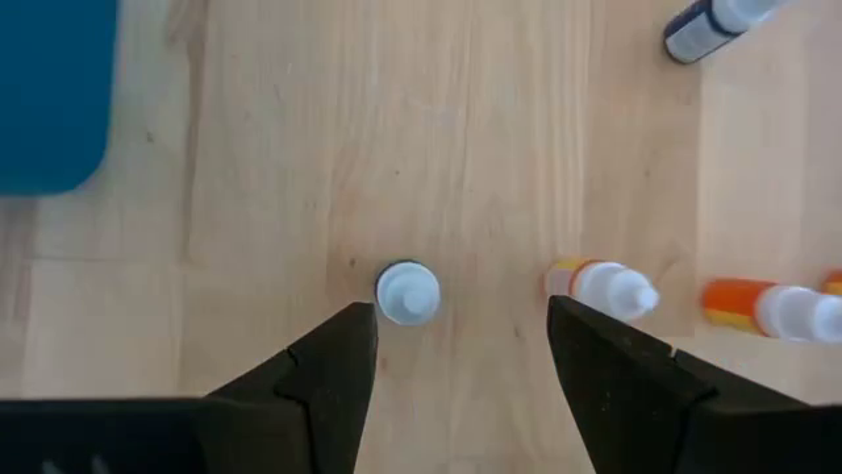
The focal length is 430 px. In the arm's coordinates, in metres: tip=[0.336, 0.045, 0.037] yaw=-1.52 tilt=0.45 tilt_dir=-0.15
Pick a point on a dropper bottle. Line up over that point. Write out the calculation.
Dropper bottle: pixel (407, 292)
Where the gripper would land: (439, 299)
Error right in the image ≈ -0.013 m
Error up in the image ≈ 0.004 m
Image right, in the arm's axes = (cos(yaw), sin(yaw)) = (cos(-1.52), sin(-1.52)) = (0.051, -0.999)
Image up, in the arm's axes = (-sin(yaw), cos(yaw)) = (0.999, 0.051)
Move = error right × image right + error up × image up = -0.013 × (0.051, -0.999) + 0.004 × (0.999, 0.051) = (0.003, 0.013) m
New position = tip + move = (0.336, 0.045) + (0.003, 0.013) = (0.339, 0.058) m
Length of the move = √(0.003² + 0.013²) = 0.013 m
Lined up before the move (within 0.02 m)? 0.013 < 0.02, so yes
